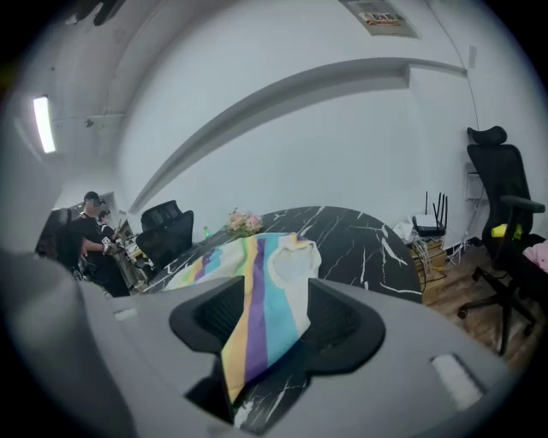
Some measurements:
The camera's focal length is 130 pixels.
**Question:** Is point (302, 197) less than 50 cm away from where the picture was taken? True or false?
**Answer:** false

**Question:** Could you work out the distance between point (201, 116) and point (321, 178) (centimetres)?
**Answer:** 103.0 cm

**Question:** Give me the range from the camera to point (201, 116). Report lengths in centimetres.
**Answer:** 77.3 cm

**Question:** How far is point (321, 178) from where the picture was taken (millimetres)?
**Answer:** 840 mm

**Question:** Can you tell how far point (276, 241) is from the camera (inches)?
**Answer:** 13.3 in

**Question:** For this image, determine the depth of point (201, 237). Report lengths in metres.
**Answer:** 1.444 m

